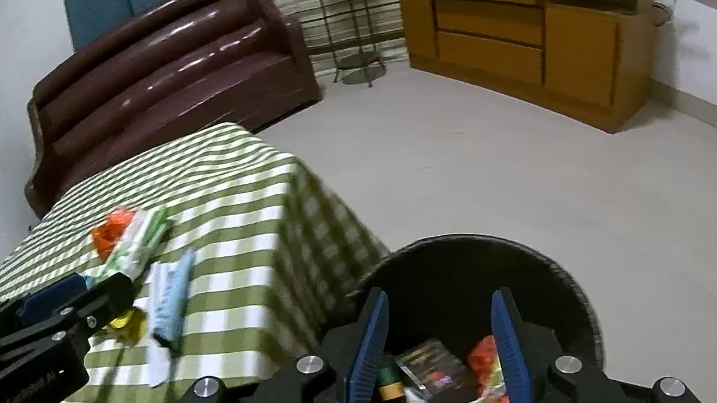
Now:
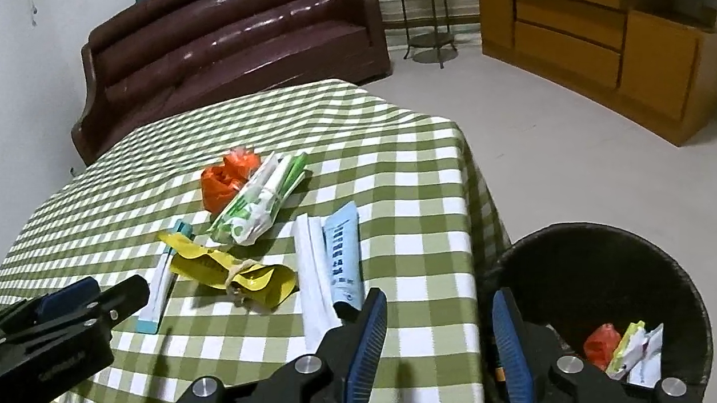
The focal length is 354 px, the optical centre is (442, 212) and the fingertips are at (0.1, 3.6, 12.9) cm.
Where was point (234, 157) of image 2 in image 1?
[115, 216]
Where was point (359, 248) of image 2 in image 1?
[187, 287]
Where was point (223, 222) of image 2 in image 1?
[105, 274]
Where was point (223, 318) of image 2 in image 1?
[109, 352]
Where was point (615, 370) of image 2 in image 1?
[494, 385]
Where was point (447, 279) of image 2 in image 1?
[241, 312]
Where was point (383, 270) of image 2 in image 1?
[197, 306]
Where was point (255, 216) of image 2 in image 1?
[124, 266]
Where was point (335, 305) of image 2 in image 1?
[154, 337]
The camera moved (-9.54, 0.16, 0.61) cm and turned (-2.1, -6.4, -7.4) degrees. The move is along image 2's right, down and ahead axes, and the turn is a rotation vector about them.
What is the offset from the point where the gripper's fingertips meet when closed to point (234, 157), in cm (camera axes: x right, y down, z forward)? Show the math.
In image 1: (115, 216)
Lens distortion: too large to triangulate
Estimated depth ≈ 21.6 cm
Right of the camera ≈ -14.6 cm
Down from the camera ≈ -3.8 cm
Offset = (right, down, depth) - fingertips = (-14.6, -3.8, 21.6) - (0.1, 3.6, 12.9) = (-14.7, -7.4, 8.7) cm
Between the fingers? no
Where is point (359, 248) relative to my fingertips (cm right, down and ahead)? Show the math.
In image 1: (187, 287)
Lens distortion: too large to triangulate
Estimated depth ≈ 18.5 cm
Right of the camera = (x - centre x) × depth / focal length = (359 - 442) × 18.5 / 354 = -4.3 cm
Down from the camera = (y - centre y) × depth / focal length = (248 - 212) × 18.5 / 354 = 1.9 cm
Offset = (right, down, depth) - fingertips = (-4.3, 1.9, 18.5) - (0.1, 3.6, 12.9) = (-4.4, -1.7, 5.6) cm
Between the fingers? no
